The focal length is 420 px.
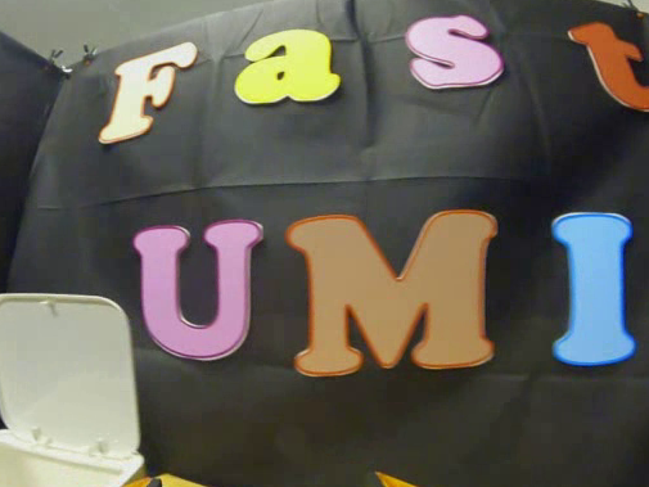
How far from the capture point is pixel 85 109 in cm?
116.7

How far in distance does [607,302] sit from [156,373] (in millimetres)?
918

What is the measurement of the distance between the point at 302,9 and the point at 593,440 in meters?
1.329

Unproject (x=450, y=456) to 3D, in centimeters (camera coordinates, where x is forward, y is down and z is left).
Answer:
(63.7, 40.5, -24.1)

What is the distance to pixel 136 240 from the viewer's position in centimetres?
91.1

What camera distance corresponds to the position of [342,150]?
84.8 centimetres

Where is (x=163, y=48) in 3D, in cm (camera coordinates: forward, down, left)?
(116.5, -74.1, 46.1)

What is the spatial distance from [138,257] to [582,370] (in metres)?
0.948

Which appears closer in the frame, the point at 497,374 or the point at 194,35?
the point at 497,374

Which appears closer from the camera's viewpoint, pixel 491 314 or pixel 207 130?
pixel 491 314

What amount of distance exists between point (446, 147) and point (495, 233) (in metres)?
0.210

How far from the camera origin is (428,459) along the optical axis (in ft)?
2.120

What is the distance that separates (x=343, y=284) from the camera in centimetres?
76.1

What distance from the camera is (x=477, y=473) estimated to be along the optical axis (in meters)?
0.613

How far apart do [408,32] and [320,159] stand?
0.471 meters

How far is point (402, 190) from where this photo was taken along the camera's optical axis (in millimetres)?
785

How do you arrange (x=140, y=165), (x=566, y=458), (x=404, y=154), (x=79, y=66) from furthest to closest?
(x=79, y=66)
(x=140, y=165)
(x=404, y=154)
(x=566, y=458)

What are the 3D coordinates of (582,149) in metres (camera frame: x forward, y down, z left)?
(0.720, -0.240, -0.519)

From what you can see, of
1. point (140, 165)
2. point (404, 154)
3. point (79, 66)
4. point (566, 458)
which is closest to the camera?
point (566, 458)

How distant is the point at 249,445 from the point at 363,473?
0.236 meters

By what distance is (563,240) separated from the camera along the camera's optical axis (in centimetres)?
68.2

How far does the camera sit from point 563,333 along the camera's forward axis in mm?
641

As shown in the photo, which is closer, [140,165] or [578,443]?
[578,443]
